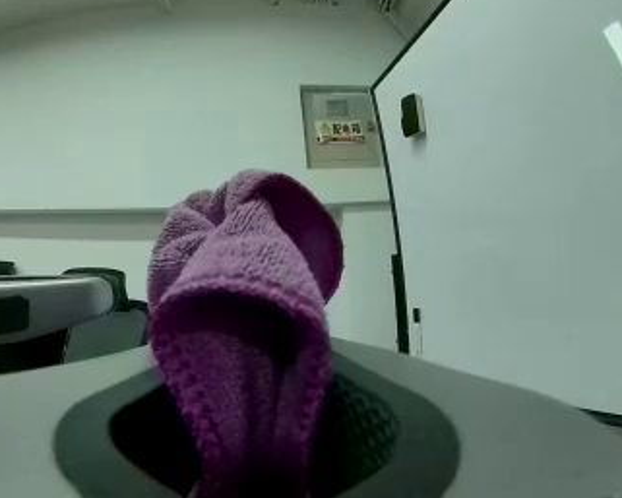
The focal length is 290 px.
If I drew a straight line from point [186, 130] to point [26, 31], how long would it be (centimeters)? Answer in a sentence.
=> Point [26, 31] lies at a distance from point [186, 130] of about 184.9 cm.
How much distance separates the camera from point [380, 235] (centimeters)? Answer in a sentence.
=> Looking through the camera, point [380, 235] is about 167.2 cm away.
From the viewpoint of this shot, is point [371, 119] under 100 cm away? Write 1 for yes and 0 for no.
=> 0
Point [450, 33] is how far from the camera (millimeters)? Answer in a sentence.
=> Looking through the camera, point [450, 33] is about 568 mm away.
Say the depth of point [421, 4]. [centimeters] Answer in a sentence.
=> Point [421, 4] has a depth from the camera of 155.1 cm.
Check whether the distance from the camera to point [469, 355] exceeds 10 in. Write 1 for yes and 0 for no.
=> 1
